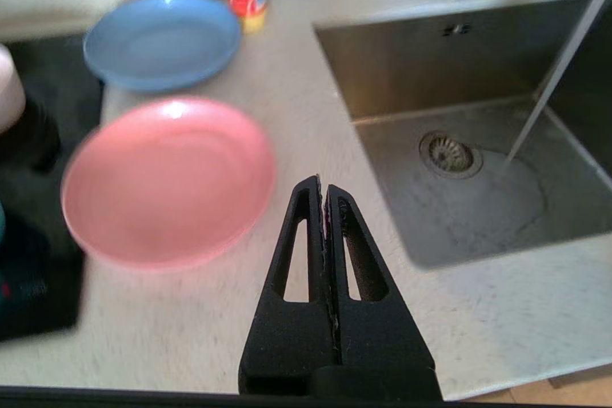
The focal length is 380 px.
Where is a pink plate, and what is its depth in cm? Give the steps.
Pixel: (168, 179)
Edges: (61, 191), (274, 176)
Span in the image = sqrt((274 - 61)**2 + (191 - 176)**2) = 214 px
True span ~ 20.1 cm
Depth = focal length * true span / span in the image = 380 * 20.1 / 214 = 35.7 cm
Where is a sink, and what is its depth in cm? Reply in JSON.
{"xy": [494, 219], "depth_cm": 61.8}
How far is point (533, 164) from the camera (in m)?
0.686
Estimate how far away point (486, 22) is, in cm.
62.7
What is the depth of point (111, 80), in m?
0.438
